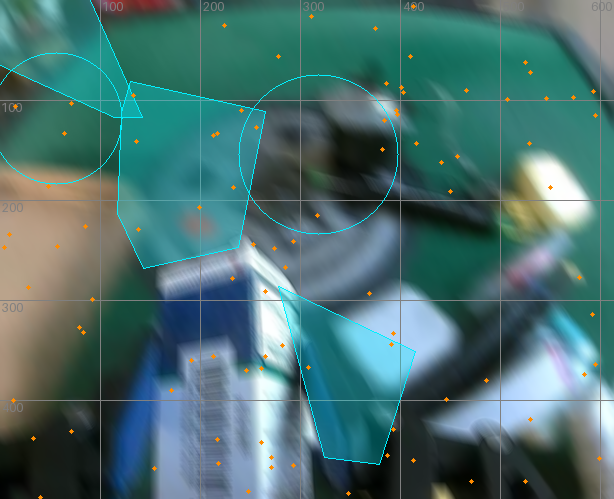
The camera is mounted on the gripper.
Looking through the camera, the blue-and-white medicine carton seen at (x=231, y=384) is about 9.7 centimeters away.
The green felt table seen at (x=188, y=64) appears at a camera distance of 41.7 centimeters.
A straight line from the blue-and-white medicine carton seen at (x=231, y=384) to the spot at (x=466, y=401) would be 13.3 centimeters long.
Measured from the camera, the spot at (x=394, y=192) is 26.9 centimeters away.
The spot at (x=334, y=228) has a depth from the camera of 26.8 centimeters.
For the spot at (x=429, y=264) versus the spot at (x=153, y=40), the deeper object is the spot at (x=153, y=40).
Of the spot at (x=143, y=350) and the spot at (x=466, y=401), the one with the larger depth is the spot at (x=466, y=401).
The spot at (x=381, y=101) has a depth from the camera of 25.5 centimeters.
